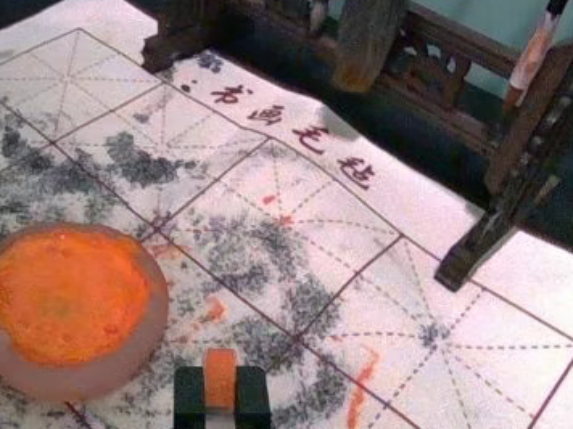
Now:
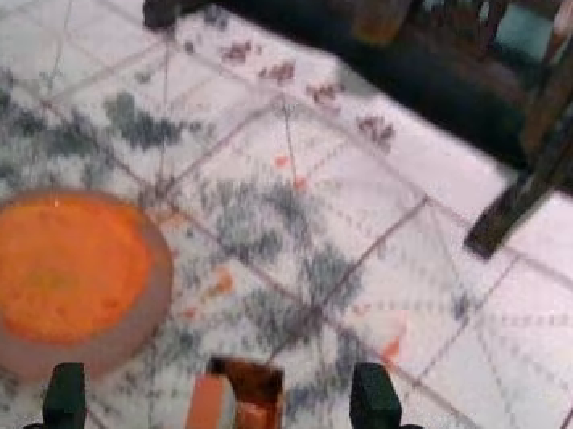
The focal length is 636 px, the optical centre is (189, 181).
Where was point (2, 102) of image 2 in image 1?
[11, 140]
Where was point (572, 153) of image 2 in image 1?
[531, 195]
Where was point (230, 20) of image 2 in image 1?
[223, 65]
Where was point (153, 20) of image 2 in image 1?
[152, 64]
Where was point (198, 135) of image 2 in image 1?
[193, 174]
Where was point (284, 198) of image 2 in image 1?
[270, 233]
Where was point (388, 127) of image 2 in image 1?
[367, 168]
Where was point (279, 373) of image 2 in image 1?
[264, 395]
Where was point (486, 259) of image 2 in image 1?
[454, 291]
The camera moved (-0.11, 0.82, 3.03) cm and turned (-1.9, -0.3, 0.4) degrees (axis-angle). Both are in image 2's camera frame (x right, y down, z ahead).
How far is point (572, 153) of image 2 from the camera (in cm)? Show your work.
Match in image 1: (531, 195)
Lens distortion: small
With the camera's turn undone = (531, 195) rotated by (1.9, 0.3, -0.4) degrees = (535, 172)
Shift in x = 535 - 572 = -37 px
Pixels from centre = 535 - 189 = 346 px
Depth = (focal length * move right - pixels from centre * move ahead) / shift = (636 * (-0.11) - 346 * 3.03) / (-37) = (-69.96 - 1048.38) / (-37) = -1118.34 / (-37) = 30.2 cm
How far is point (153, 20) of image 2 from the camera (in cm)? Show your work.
Match in image 1: (152, 64)
Lens distortion: small
With the camera's turn undone = (152, 64) rotated by (1.9, 0.3, -0.4) degrees = (154, 42)
Shift in y = 42 - 20 = 22 px
Pixels from centre = 42 - 181 = -139 px
Depth = (focal length * move down - pixels from centre * move ahead) / shift = (636 * 0.82 - (-139) * 3.03) / 22 = (521.52 - (-421.17)) / 22 = 942.69 / 22 = 42.8 cm
